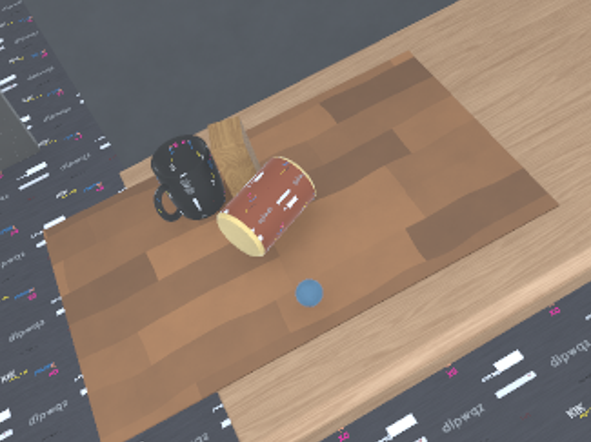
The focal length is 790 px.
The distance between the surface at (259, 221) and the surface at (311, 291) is 0.109 m.
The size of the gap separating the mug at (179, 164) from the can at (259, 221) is 0.044 m.
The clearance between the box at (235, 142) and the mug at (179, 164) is 0.007 m.
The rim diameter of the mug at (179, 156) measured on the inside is 0.069 m.
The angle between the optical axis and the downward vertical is 42°.
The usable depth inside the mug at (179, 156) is 0.081 m.
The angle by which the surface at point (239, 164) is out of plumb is 0°.
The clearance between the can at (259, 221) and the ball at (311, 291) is 0.066 m.
